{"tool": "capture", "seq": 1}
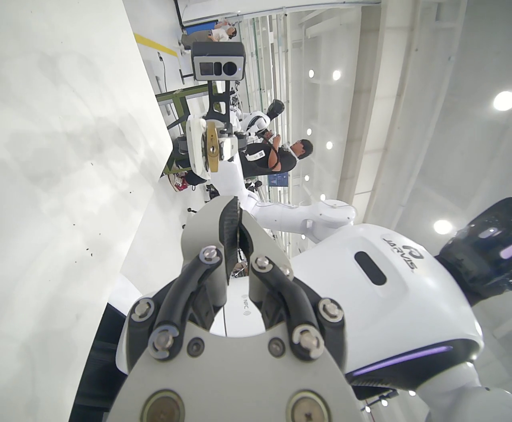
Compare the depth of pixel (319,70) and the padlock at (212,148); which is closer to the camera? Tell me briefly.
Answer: Looks like the padlock at (212,148).
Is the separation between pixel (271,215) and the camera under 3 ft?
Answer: Yes
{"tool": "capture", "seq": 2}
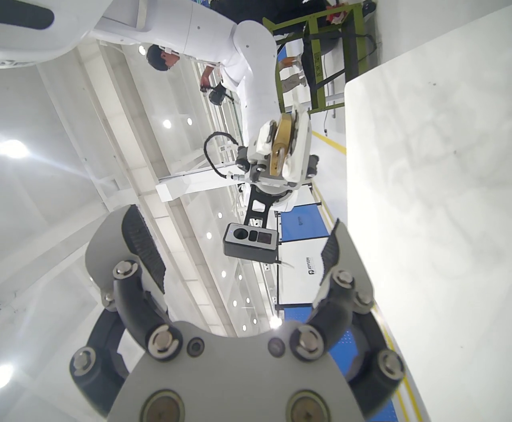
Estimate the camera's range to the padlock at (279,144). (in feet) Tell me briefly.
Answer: Estimated at 0.5 ft.
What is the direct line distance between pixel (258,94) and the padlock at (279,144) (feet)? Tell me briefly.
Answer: Straight line: 1.0 ft.
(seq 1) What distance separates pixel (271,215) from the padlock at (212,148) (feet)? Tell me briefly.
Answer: Best guess: 1.4 ft.
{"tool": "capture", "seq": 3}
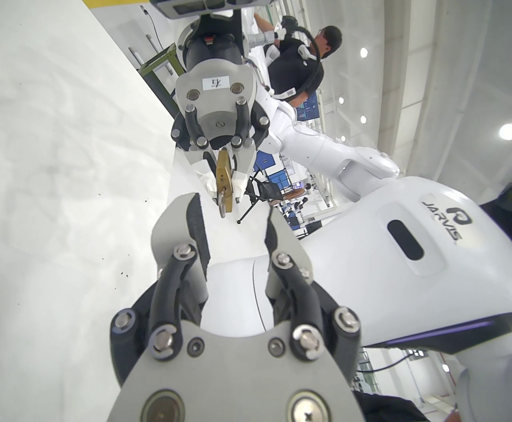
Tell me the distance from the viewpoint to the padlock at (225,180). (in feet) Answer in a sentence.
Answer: It's 0.5 ft away.
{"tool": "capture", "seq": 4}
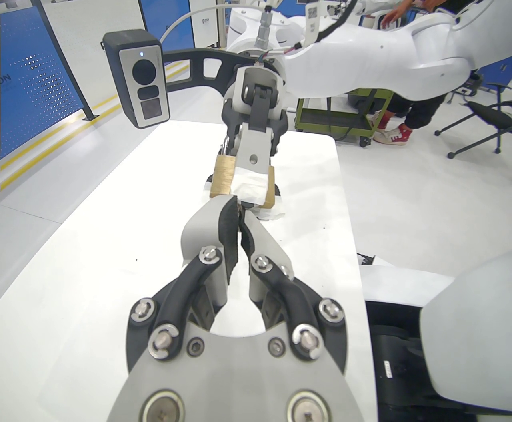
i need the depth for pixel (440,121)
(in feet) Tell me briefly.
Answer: Around 7.0 ft.
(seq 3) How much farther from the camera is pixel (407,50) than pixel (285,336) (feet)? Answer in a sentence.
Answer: Depth difference is 9.8 ft.
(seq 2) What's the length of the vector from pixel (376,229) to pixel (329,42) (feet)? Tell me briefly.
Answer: Close to 7.6 ft.
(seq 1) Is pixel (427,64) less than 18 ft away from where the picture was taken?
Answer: Yes
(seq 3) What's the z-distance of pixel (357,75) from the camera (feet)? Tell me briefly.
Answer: About 14.1 ft from the camera.
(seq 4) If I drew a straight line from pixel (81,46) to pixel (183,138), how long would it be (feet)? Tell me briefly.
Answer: Somewhere around 7.7 ft.
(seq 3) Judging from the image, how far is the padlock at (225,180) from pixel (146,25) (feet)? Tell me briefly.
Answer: Around 10.8 ft, point to point.
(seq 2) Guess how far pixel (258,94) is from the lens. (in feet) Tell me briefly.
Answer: Estimated at 1.2 ft.
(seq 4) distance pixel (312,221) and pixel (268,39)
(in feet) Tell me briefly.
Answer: 1.0 ft or so.
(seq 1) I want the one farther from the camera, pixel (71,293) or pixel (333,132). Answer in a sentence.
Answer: Pixel (333,132) is farther.
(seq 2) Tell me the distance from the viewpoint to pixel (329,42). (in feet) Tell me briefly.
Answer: Roughly 6.1 ft.
